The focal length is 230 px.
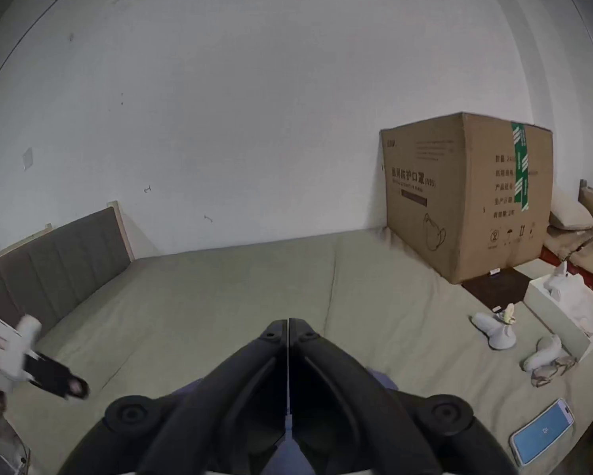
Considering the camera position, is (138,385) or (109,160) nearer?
(138,385)

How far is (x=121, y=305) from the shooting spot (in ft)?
2.218

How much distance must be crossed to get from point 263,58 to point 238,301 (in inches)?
42.67

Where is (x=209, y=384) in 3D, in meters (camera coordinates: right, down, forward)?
(-0.028, 0.049, 0.061)

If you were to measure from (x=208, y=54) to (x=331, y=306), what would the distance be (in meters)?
1.253

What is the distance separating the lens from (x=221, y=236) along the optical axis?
1155 millimetres

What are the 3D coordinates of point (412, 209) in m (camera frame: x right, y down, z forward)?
(0.468, -0.111, 0.829)

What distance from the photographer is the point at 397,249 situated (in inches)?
33.98

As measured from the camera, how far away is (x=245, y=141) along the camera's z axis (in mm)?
999

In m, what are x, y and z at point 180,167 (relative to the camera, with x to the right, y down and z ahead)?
(-0.596, -0.360, 1.023)

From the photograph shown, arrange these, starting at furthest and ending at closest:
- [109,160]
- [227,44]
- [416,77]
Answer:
[109,160] → [416,77] → [227,44]

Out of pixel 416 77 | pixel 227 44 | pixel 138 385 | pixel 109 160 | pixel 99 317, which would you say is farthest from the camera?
pixel 109 160

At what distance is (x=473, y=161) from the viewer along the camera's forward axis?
1.496 feet

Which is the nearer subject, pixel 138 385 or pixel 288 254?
pixel 138 385

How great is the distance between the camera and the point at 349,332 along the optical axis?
49.2 cm

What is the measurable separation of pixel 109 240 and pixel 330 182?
1249 millimetres

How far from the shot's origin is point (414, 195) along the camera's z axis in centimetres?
79.2

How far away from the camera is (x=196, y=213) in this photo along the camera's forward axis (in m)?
1.110

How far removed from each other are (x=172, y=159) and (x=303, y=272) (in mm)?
878

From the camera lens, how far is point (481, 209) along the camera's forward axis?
19.65 inches

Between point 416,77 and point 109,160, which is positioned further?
point 109,160

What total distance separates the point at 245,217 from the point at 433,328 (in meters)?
0.953

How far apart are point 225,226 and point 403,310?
92.3 centimetres
